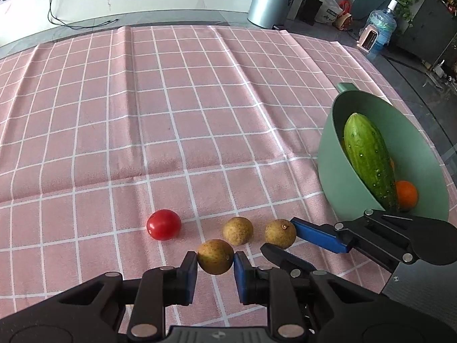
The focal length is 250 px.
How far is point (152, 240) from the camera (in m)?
0.210
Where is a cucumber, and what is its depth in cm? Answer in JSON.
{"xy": [368, 156], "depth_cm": 16.6}
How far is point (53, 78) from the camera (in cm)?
27.8
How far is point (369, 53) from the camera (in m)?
1.555
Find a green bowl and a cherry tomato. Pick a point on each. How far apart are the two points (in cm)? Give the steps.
Green bowl: pixel (348, 196), depth ≈ 20.9 cm
Cherry tomato: pixel (163, 225), depth ≈ 19.8 cm
Difference in the image plane ≈ 16.6 cm
Depth difference = 20.9 − 19.8 = 1.1 cm
Straight-line distance = √(difference in the image plane² + depth difference²) = √(16.6² + 1.1²) = 16.6 cm
